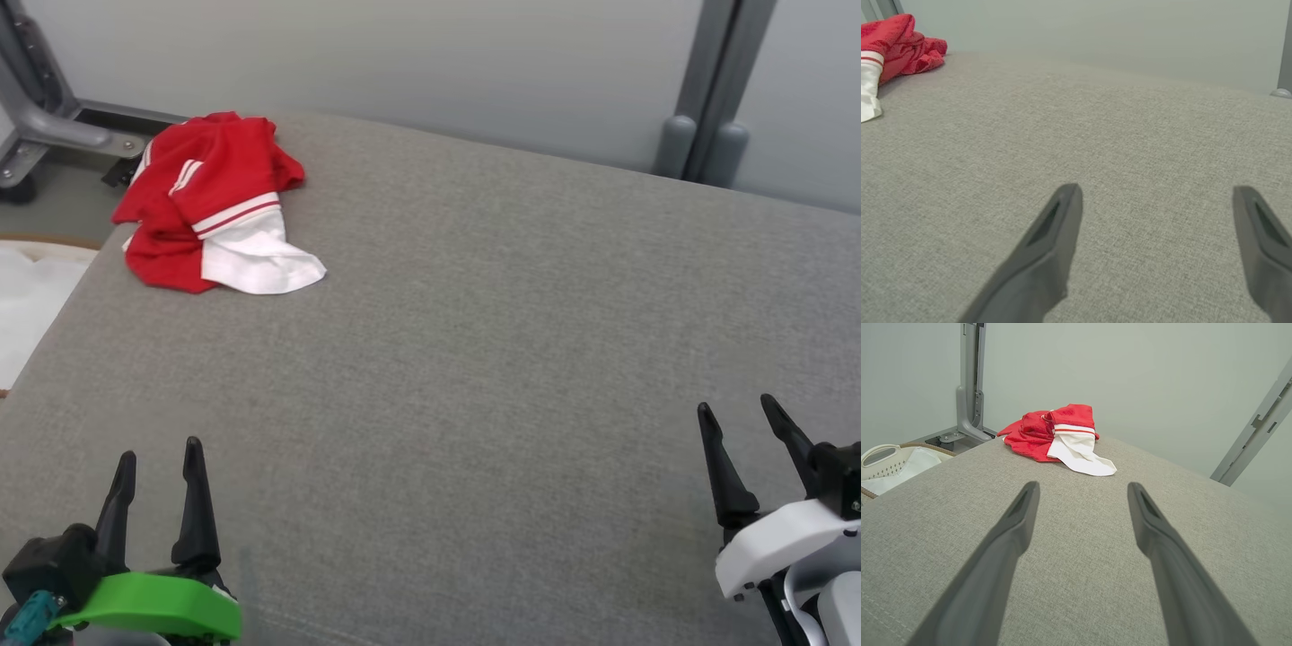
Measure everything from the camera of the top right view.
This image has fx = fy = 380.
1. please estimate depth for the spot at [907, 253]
roughly 24.8 centimetres
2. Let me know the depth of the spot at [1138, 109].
roughly 34.5 centimetres
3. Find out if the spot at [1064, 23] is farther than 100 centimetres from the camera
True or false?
false
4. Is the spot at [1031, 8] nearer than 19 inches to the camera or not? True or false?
false
